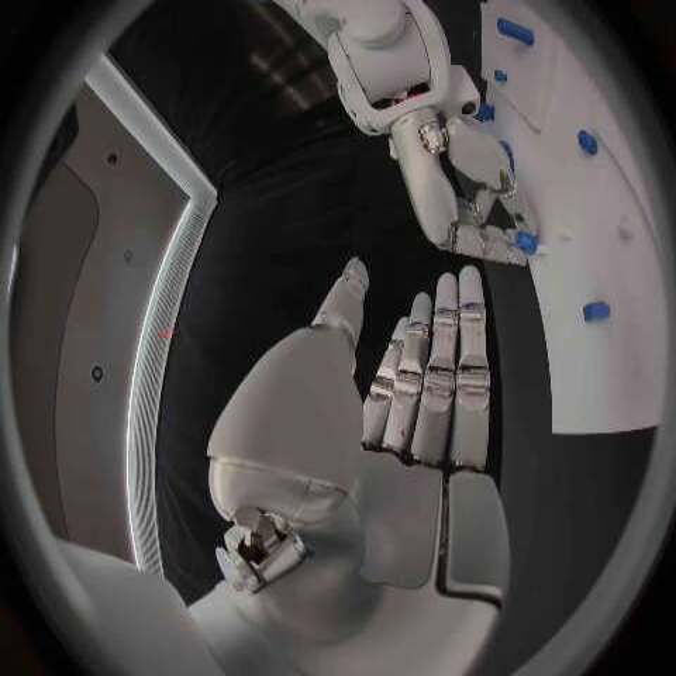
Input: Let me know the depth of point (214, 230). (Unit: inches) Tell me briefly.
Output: Along the camera's viewing axis, point (214, 230) is 45.9 in out.
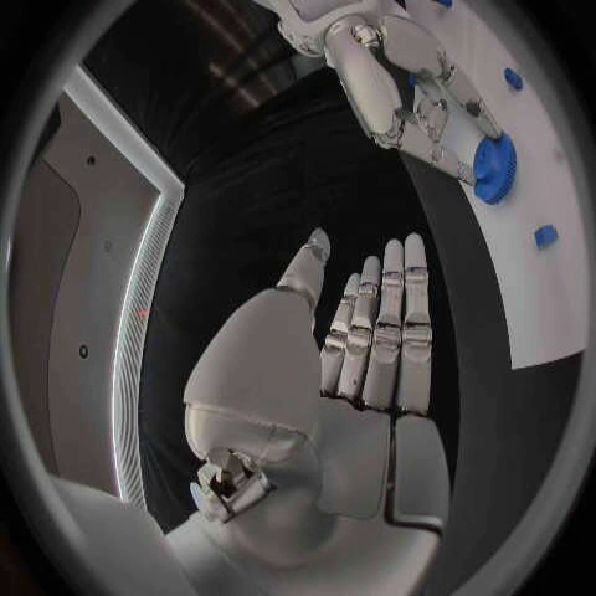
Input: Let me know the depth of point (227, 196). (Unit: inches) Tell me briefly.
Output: Along the camera's viewing axis, point (227, 196) is 40.2 in out.
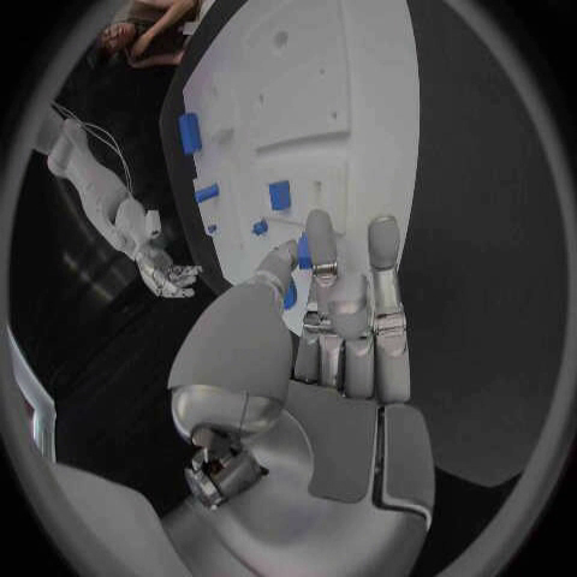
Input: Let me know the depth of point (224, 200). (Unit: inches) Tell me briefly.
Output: Along the camera's viewing axis, point (224, 200) is 9.3 in out.
